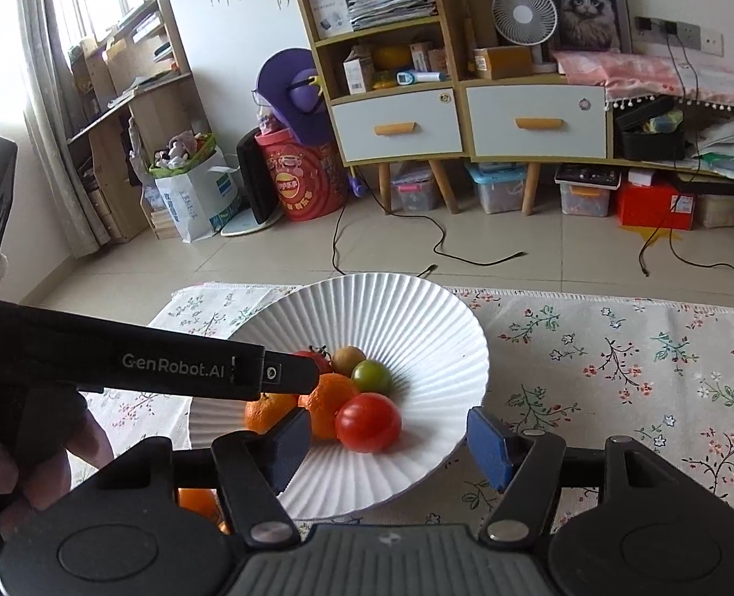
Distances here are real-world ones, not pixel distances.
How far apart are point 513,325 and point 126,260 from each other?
1921 mm

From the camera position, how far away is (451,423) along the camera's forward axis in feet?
0.671

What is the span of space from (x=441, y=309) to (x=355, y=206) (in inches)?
44.95

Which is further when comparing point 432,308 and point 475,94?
point 475,94

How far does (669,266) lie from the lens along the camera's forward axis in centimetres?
75.8

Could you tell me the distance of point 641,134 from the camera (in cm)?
75.4

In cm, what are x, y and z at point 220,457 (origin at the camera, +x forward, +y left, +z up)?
(7.9, 3.3, -3.5)

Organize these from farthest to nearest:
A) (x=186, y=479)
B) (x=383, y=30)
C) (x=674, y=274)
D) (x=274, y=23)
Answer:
(x=274, y=23) → (x=383, y=30) → (x=674, y=274) → (x=186, y=479)

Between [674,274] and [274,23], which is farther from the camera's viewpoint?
[274,23]

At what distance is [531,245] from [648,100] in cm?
50.3

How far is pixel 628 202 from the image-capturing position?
88.2 cm

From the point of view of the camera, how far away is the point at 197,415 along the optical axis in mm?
254

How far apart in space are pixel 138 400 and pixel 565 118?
1.028 metres

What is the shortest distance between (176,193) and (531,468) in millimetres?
1639

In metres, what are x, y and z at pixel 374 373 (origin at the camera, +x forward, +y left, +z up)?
(0.261, -0.005, -0.050)

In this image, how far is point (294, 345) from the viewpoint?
31.6 centimetres

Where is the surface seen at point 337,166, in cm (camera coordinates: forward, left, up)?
(136.6, 10.6, 46.5)

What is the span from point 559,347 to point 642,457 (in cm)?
21.8

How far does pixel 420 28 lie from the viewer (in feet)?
3.195

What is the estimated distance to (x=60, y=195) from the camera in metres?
1.655

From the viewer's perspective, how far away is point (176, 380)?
0.109m

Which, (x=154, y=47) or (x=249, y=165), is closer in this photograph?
(x=249, y=165)

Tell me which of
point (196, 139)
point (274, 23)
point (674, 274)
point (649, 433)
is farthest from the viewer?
point (196, 139)
